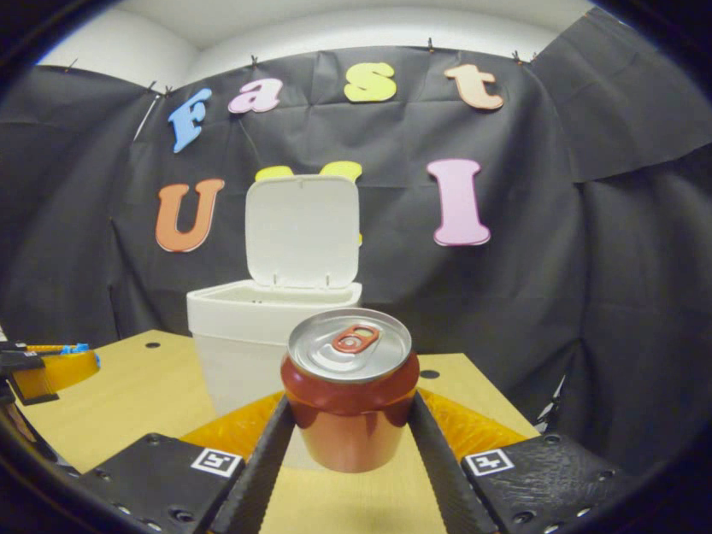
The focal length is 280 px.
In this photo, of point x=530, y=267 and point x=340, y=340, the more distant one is point x=530, y=267.
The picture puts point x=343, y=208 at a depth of 427 mm.
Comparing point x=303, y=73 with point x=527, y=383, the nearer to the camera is point x=527, y=383.
